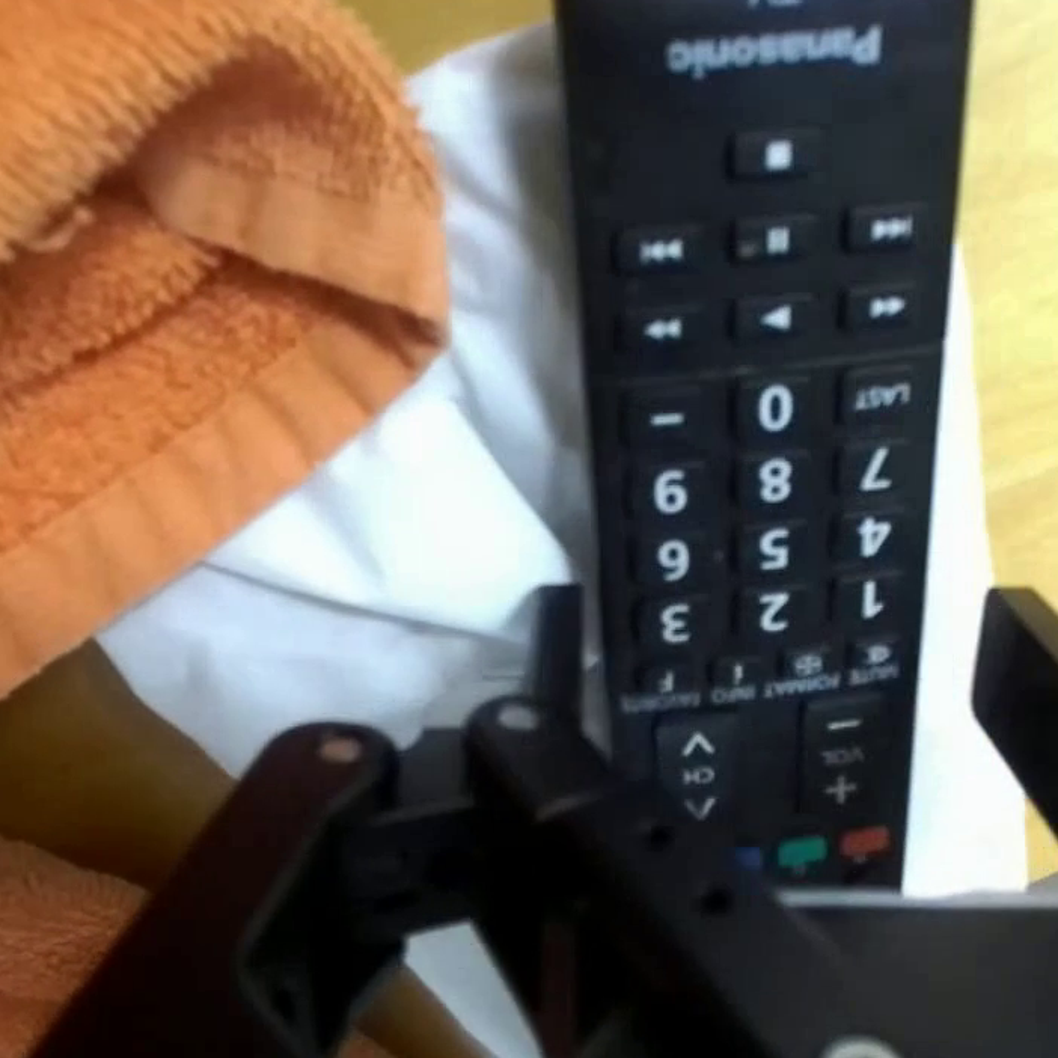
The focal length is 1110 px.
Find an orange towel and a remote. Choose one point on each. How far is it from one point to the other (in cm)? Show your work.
Orange towel: at (148, 240), depth ≈ 12.8 cm
Remote: at (764, 89), depth ≈ 12.8 cm
Offset across the image ≈ 7.4 cm
Depth offset = 12.8 - 12.8 = 0.0 cm
Total distance = √(offset across the image² + depth offset²) = √(7.4² + 0.0²) = 7.4 cm
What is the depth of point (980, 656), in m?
0.165
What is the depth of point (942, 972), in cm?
8.8
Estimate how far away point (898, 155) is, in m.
0.134
